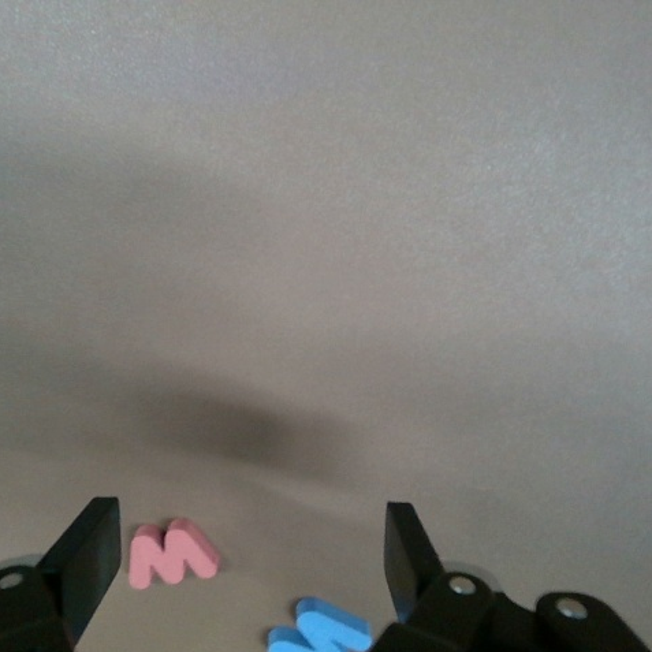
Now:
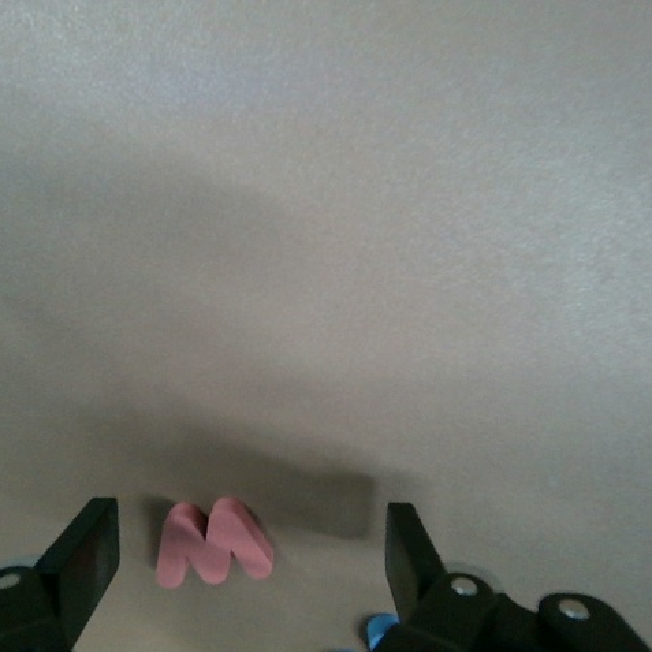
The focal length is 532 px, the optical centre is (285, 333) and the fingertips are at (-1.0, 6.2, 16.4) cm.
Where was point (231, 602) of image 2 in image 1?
[186, 596]
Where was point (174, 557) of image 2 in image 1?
[141, 565]
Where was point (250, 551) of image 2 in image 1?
[199, 559]
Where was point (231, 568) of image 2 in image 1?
[185, 572]
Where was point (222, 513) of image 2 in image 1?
[176, 531]
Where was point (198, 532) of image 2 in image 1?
[159, 546]
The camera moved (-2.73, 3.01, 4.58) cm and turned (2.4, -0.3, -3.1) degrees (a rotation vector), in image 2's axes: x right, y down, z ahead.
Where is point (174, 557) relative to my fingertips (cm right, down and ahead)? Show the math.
In image 1: (141, 565)
Lens distortion: small
With the camera's turn undone = (141, 565) rotated by (-2.4, 0.3, 3.1) degrees = (128, 583)
Shift in x = 128 − 174 = -46 px
Pixels from centre = 128 − 285 = -157 px
Depth = (focal length × move right − pixels from centre × move ahead) ÷ shift = (532 × (-2.73) − (-157) × 4.58) ÷ (-46) = (-1452.36 − (-719.06)) ÷ (-46) = -733.3 ÷ (-46) = 15.9 cm
Right of the camera = (x − centre x) × depth ÷ focal length = (174 − 285) × 15.9 ÷ 532 = -3.3 cm
Down from the camera = (y − centre y) × depth ÷ focal length = (557 − 333) × 15.9 ÷ 532 = 6.7 cm
From the fingertips = (right, down, depth) − fingertips = (-3.3, 6.7, 15.9) − (-1.0, 6.2, 16.4) = (-2.3, 0.5, -0.5) cm
If I closed now, would that point be between the fingertips? maybe
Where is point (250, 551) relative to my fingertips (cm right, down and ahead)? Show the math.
In image 1: (199, 559)
Lens distortion: small
With the camera's turn undone = (199, 559) rotated by (-2.4, 0.3, 3.1) degrees = (187, 581)
Shift in x = 187 − 250 = -63 px
Pixels from centre = 187 − 285 = -98 px
Depth = (focal length × move right − pixels from centre × move ahead) ÷ shift = (532 × (-2.73) − (-98) × 4.58) ÷ (-63) = (-1452.36 − (-448.84)) ÷ (-63) = -1003.52 ÷ (-63) = 15.9 cm
Right of the camera = (x − centre x) × depth ÷ focal length = (250 − 285) × 15.9 ÷ 532 = -1.0 cm
Down from the camera = (y − centre y) × depth ÷ focal length = (551 − 333) × 15.9 ÷ 532 = 6.5 cm
From the fingertips = (right, down, depth) − fingertips = (-1.0, 6.5, 15.9) − (-1.0, 6.2, 16.4) = (0.0, 0.3, -0.5) cm
If I closed now, would that point be between the fingertips? yes
